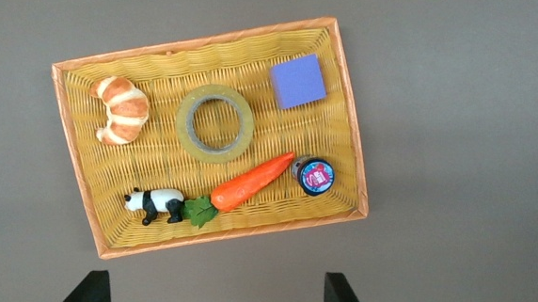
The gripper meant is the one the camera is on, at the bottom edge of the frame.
<question>With 0.5 metres more along my pointing direction, would I still be short of the tape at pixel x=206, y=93? Return a boolean.</question>
<answer>False</answer>
<question>How much up or down, in gripper terms, separates the jaws' aim from the tape in m? Reply in plain English.</question>
<answer>Just 0.119 metres up.</answer>
<question>Could you tell me how far to the left or right the tray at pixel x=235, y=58 is from the fingers in m? Reply in plain English.</question>
<answer>About 0.003 metres to the right, I think.</answer>
<question>Which way should the end effector shift to line up with the little panda, left or right? Reply in plain English.</question>
<answer>Left!</answer>
<question>how much do i slide the jaws over and up or down so they're lined up on the block
Report lengths in m. Reply in plain English.</question>
<answer>Shift 0.089 metres to the right and 0.130 metres up.</answer>
<question>Verify: TCP axis passes within 0.0091 metres of the carrot. Return a boolean.</question>
<answer>False</answer>
<question>My fingers vs the tape: how far apart, left to right in m? Reply in plain English.</question>
<answer>Should be 0.037 metres to the left.</answer>
